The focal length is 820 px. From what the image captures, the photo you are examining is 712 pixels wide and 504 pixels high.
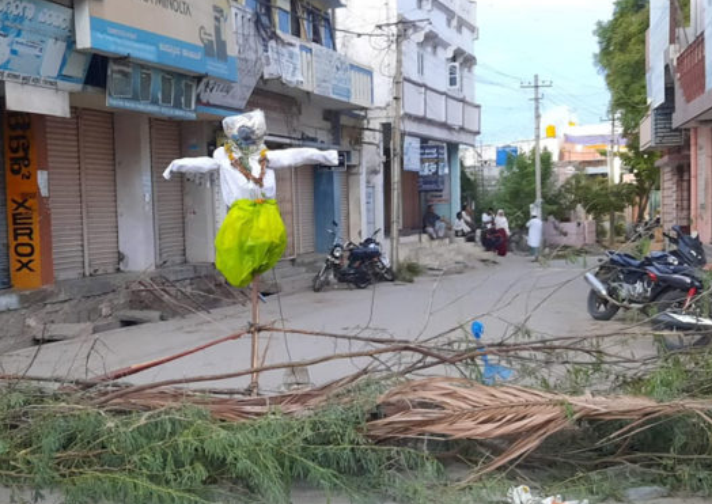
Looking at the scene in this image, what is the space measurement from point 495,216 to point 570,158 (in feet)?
104

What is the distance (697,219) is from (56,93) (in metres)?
16.1

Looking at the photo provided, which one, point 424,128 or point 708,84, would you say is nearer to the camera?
point 708,84

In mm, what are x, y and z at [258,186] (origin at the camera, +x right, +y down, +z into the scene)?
(-699, -469, 5945)

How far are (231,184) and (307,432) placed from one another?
2.30 metres

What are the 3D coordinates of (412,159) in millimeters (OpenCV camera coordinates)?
(1859, -3043, 27163)

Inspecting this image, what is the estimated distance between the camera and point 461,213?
32164mm

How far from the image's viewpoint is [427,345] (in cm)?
532

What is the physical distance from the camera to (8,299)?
1058 centimetres

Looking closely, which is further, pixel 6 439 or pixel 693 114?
pixel 693 114

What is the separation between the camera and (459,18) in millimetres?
33707

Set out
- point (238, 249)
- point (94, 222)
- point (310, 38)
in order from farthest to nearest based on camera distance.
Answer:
point (310, 38)
point (94, 222)
point (238, 249)

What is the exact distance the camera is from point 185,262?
51.5 feet

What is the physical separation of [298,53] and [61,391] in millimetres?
13416

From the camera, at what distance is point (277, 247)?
19.2ft

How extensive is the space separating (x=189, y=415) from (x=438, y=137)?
2706 centimetres

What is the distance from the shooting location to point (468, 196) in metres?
37.4

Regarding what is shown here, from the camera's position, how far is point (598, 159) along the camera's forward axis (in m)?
58.7

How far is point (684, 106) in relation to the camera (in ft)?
56.2

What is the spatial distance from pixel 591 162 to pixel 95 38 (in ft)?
170

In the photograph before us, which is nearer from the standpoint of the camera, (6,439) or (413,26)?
(6,439)

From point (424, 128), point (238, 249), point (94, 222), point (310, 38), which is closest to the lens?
point (238, 249)

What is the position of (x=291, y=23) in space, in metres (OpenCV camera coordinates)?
(-1.51, -5.36, 19.45)
